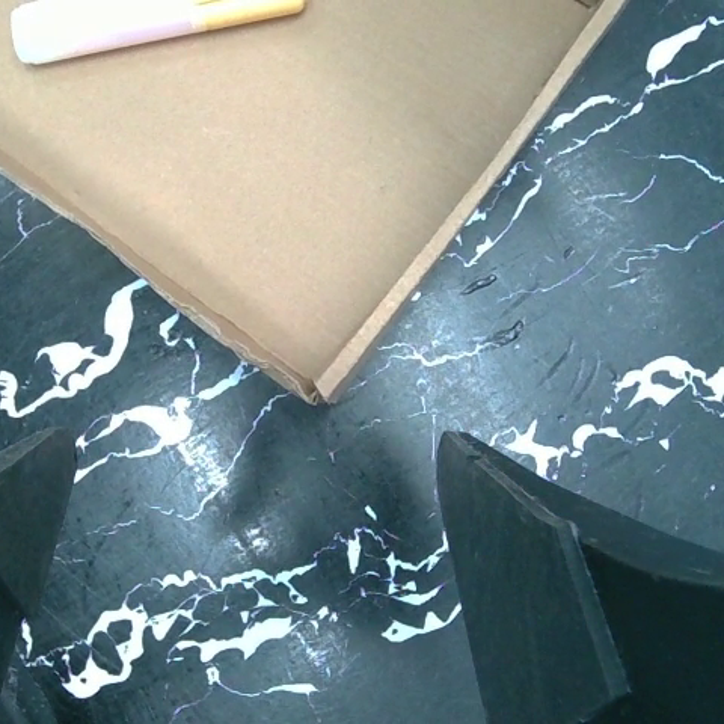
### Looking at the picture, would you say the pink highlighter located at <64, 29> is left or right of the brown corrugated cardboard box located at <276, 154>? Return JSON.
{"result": "left"}

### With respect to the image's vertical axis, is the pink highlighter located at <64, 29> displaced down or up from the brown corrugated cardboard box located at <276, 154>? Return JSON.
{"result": "up"}

